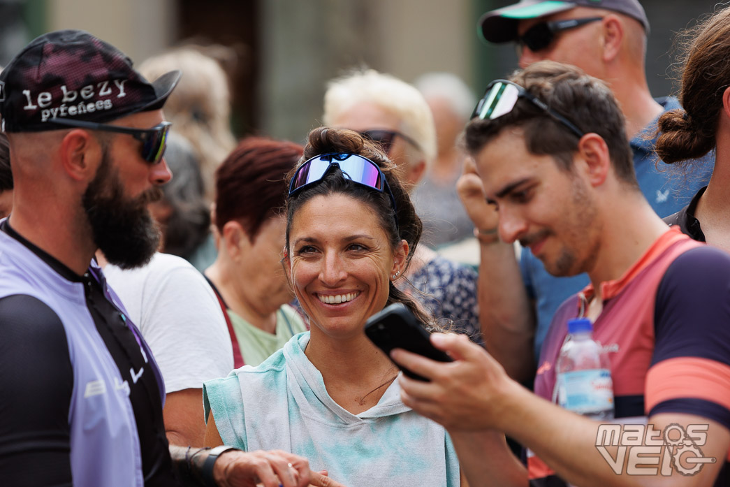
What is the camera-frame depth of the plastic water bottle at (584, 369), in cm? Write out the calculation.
Edge pixels: (586, 317), (586, 416)
Physical size across the view ≈ 10.9 cm
Size in pixels = 416 − 317 = 99 px
Focal length ≈ 3860 px
Depth = focal length × physical size / size in pixels = 3860 × 10.9 / 99 = 425.0 cm
